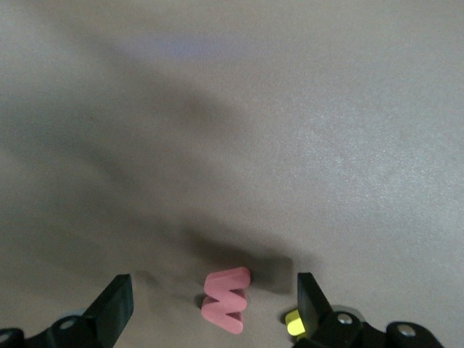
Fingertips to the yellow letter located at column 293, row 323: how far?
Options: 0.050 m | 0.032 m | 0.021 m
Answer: 0.050 m
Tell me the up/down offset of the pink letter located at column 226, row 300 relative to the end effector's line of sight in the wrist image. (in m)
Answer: down 0.006 m
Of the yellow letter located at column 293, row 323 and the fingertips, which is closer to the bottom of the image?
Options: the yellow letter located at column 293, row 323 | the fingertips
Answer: the yellow letter located at column 293, row 323
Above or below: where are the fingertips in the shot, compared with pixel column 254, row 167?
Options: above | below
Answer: below
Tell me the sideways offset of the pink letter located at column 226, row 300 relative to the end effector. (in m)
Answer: right 0.007 m
